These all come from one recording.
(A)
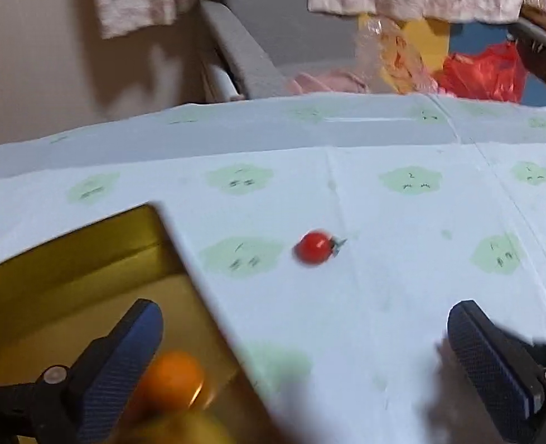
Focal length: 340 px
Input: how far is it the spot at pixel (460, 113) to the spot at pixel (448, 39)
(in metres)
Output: 0.788
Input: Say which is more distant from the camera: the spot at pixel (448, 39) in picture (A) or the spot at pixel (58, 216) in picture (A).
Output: spot at pixel (448, 39) in picture (A)
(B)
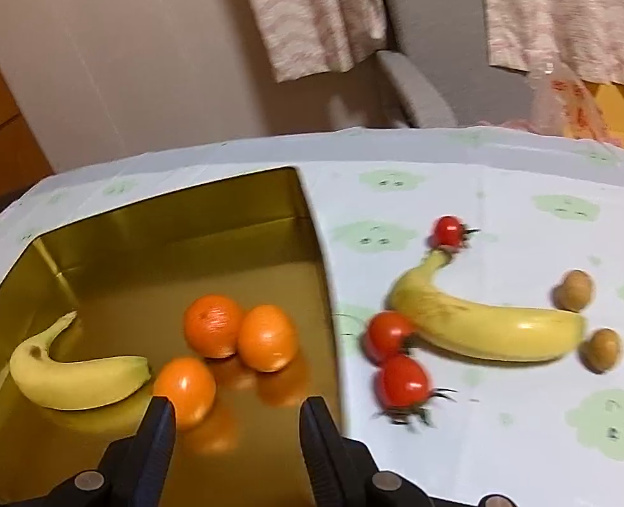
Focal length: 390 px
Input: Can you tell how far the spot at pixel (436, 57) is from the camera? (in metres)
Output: 0.853
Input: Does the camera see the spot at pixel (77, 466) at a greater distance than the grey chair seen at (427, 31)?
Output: no
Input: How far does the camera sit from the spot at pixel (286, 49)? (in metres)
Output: 0.962
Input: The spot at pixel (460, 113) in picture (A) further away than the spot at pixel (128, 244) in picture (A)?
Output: yes
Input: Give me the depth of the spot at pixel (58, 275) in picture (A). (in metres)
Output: 0.253
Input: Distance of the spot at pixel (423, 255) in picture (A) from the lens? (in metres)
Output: 0.282
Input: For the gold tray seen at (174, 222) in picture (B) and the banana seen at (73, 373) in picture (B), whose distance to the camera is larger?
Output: gold tray
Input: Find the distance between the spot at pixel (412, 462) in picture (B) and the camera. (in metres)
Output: 0.164
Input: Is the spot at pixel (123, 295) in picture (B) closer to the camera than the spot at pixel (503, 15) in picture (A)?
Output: yes
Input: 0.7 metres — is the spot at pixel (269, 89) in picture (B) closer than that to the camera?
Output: no
